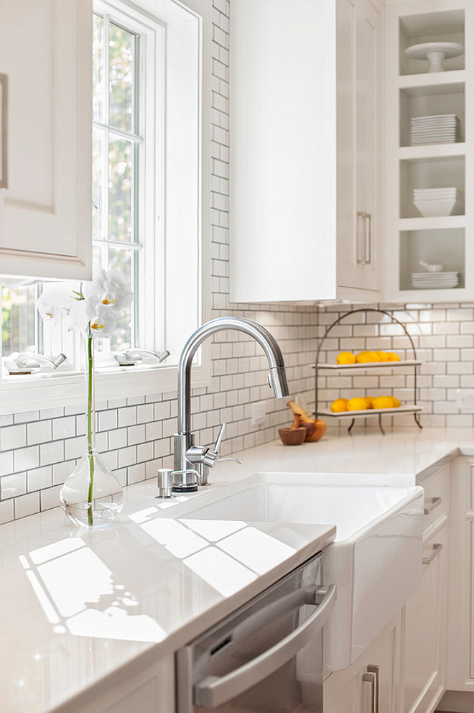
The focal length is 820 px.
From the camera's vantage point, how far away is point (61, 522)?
183 cm

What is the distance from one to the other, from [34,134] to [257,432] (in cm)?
193

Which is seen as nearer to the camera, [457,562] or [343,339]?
[457,562]

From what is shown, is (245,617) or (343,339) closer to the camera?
(245,617)

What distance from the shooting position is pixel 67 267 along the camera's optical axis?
156 centimetres

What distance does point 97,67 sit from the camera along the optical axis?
2.53 m

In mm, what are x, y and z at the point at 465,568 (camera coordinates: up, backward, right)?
(-789, -3062, 853)

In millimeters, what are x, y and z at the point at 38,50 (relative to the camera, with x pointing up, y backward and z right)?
(554, -1488, -360)

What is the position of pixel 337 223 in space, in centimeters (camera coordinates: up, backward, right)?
(47, -291, 36)

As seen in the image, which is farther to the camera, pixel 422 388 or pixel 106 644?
pixel 422 388

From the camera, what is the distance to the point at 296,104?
294 cm

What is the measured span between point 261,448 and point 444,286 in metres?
1.10

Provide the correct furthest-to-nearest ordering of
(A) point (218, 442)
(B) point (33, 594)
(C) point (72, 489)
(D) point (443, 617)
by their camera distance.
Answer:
(D) point (443, 617), (A) point (218, 442), (C) point (72, 489), (B) point (33, 594)

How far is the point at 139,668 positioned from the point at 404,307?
9.92ft

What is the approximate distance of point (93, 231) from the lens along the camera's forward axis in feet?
8.21

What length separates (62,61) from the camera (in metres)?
1.55

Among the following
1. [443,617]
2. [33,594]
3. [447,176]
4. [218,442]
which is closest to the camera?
[33,594]

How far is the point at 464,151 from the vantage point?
3.45 metres

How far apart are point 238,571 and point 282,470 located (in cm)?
119

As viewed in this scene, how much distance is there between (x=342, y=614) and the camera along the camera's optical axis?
1709 mm

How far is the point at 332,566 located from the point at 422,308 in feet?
7.62

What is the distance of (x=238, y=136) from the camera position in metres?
3.01

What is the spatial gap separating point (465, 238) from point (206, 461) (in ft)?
5.84
